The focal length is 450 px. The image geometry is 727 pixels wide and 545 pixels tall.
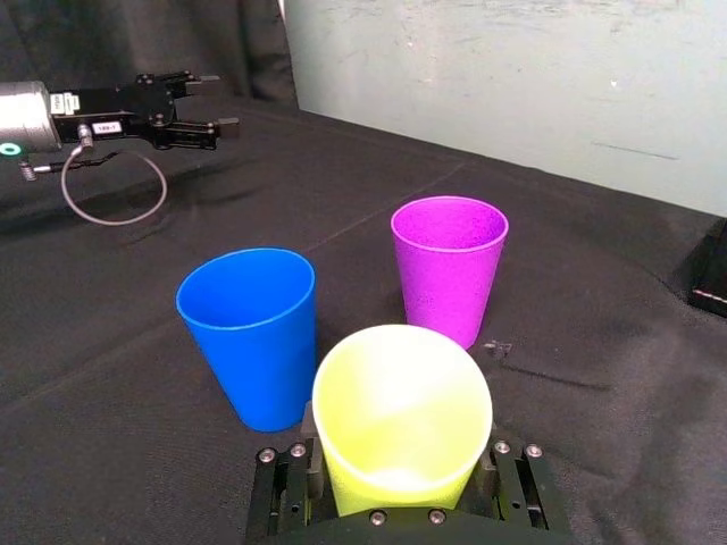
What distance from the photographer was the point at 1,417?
0.834ft

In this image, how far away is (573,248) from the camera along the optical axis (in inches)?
14.47

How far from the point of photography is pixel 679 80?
58.4 centimetres

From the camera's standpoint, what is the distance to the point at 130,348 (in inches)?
11.70

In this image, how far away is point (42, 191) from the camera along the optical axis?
527 mm

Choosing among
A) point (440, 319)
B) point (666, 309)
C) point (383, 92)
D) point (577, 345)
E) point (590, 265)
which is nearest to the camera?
point (440, 319)

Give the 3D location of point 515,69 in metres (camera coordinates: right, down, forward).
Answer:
(0.246, -0.351, 0.742)

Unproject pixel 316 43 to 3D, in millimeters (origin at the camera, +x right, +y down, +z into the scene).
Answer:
(-125, -572, 1076)

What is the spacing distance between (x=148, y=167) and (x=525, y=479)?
1.909ft

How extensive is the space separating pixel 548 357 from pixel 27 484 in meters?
0.286

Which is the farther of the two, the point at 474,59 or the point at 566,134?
the point at 474,59

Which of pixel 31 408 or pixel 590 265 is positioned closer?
pixel 31 408

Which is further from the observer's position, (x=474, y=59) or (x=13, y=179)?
(x=474, y=59)

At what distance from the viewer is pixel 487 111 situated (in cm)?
81.4

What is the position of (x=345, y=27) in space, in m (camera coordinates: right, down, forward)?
(-0.049, -0.557, 0.982)

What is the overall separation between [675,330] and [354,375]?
0.231 meters

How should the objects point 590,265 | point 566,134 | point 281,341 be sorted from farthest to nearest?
point 566,134
point 590,265
point 281,341

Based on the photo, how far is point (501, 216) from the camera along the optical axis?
0.818 feet

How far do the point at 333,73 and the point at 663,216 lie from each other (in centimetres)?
88.1

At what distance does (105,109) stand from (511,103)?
0.636 m

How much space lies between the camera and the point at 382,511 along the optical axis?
120 mm

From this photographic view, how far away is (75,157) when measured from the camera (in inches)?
14.59

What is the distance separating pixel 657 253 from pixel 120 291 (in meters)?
0.426
